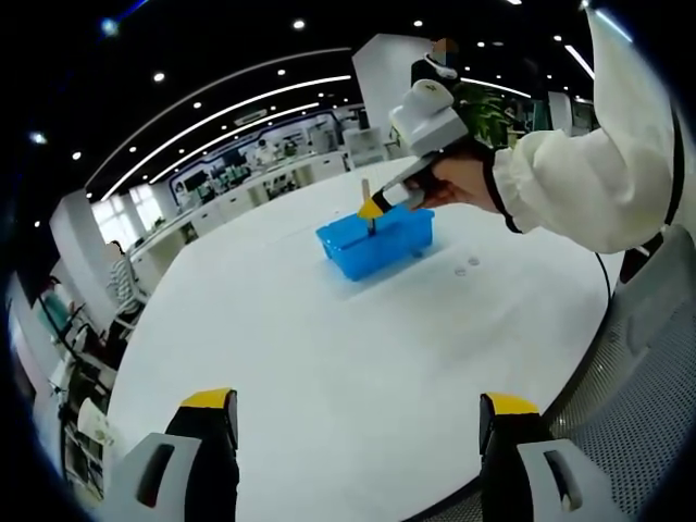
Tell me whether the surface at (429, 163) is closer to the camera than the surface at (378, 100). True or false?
true
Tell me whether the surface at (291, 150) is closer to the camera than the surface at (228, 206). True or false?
false
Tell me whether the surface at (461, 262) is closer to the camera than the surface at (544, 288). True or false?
false
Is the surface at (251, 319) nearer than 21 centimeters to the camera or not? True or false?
false
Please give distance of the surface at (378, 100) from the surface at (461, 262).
354.5 centimeters
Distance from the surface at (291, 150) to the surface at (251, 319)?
549.5 centimeters
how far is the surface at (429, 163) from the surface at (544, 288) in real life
21.3 centimeters
